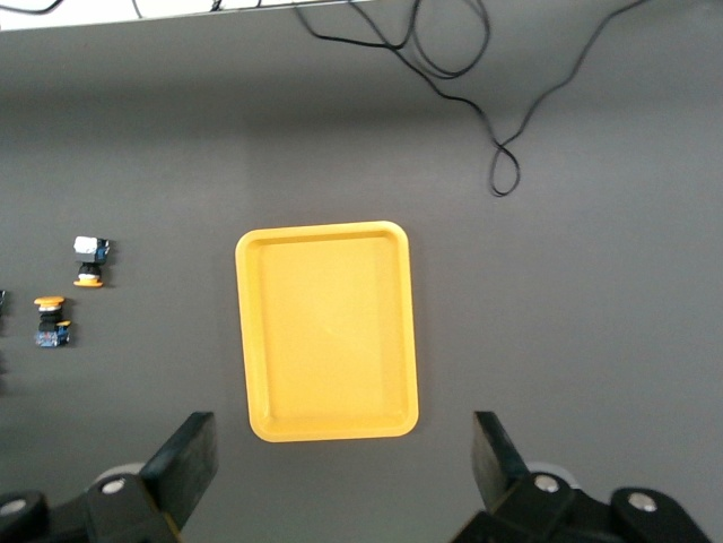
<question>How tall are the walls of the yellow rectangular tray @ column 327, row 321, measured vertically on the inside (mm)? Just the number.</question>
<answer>27</answer>
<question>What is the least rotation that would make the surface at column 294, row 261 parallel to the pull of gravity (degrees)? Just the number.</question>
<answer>90</answer>
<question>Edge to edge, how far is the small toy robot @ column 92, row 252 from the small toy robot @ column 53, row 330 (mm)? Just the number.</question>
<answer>42</answer>
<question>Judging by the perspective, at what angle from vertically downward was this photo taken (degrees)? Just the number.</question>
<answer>4</answer>
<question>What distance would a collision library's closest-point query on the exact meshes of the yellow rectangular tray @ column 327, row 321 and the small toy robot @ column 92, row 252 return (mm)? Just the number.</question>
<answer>226</answer>
